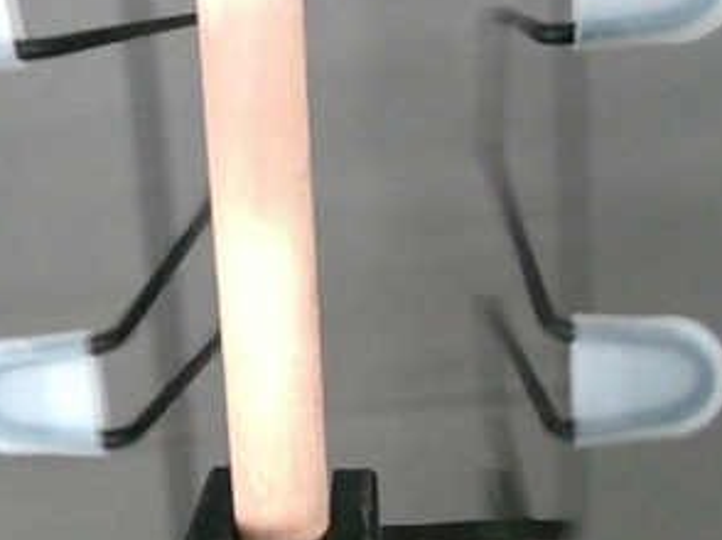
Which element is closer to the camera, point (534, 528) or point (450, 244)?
point (450, 244)

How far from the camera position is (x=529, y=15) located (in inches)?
17.78

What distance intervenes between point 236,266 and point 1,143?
0.382 meters

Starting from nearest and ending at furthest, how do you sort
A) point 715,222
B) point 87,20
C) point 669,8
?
1. point 669,8
2. point 87,20
3. point 715,222

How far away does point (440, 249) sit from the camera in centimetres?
48.9

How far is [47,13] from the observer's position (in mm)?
447

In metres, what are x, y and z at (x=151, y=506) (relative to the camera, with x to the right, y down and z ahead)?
(-0.116, 0.130, 0.533)

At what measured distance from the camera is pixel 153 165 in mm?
472

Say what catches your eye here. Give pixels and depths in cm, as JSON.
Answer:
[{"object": "rod", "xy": [254, 99], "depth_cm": 12.0}]

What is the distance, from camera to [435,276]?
494 mm

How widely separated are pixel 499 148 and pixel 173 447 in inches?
9.33

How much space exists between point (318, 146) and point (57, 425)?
362 mm

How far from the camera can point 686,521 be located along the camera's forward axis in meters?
0.543

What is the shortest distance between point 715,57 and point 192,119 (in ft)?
0.849

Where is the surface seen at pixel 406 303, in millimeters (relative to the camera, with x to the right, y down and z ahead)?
(24, 16, 498)

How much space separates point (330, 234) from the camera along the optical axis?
48.6 cm

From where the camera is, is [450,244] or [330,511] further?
[450,244]

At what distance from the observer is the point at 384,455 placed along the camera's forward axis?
52.6cm
